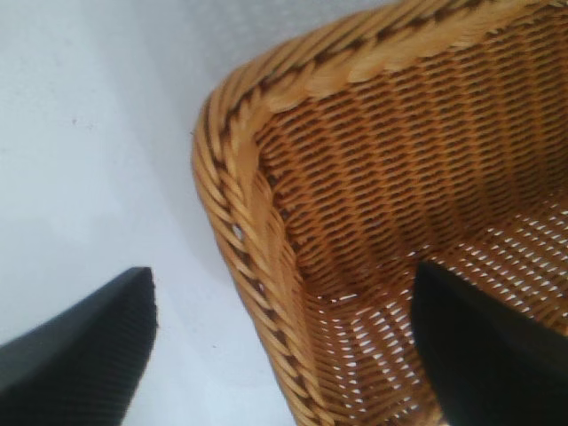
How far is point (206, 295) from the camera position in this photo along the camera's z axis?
0.266 meters

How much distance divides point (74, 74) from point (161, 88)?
0.128 ft

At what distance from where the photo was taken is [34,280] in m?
0.232

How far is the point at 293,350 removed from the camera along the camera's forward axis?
0.577 feet

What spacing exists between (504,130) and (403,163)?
0.069 meters

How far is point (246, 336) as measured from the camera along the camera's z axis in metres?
0.282

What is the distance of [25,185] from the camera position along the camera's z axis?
220 mm

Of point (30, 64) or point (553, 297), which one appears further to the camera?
point (553, 297)

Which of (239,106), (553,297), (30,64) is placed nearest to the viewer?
(239,106)

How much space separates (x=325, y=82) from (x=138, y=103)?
0.093 metres

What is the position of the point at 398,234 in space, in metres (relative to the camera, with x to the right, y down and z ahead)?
(0.066, 0.022, 0.278)

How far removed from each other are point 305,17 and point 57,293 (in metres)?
0.195

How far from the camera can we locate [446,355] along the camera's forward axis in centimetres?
10.2

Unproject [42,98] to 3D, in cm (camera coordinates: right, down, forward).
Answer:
(-11.4, -4.6, 21.4)

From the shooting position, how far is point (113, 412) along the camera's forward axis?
9.6 cm

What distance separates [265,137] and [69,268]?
12.1cm

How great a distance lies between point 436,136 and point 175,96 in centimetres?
14.8

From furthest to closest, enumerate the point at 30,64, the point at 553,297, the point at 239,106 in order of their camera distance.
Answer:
the point at 553,297 > the point at 30,64 > the point at 239,106

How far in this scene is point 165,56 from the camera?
0.748 feet

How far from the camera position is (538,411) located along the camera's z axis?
6.8 cm

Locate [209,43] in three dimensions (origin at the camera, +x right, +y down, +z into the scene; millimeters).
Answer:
(-41, -78, 234)

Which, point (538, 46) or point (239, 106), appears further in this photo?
point (538, 46)
